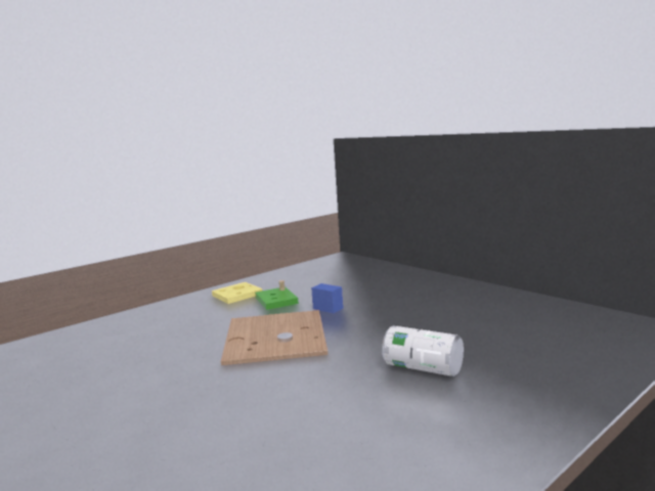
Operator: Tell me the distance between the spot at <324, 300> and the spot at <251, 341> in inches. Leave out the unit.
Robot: 9
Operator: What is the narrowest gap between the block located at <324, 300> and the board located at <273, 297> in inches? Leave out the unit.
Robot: 2
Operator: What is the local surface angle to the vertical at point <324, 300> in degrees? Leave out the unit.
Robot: 0
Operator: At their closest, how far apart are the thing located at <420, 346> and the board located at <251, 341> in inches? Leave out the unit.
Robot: 5
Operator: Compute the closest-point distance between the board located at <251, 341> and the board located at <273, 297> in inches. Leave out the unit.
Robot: 2
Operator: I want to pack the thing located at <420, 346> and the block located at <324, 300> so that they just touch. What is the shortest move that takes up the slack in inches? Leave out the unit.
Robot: 10
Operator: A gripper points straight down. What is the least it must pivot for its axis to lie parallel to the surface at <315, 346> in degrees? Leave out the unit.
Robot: 89
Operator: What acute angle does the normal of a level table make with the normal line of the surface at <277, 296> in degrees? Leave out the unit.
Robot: 1
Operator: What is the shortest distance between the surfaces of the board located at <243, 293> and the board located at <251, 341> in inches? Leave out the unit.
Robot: 5
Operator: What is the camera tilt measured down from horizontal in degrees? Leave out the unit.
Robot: 13
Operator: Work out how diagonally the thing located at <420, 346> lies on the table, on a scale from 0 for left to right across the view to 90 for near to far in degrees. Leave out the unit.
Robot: 30
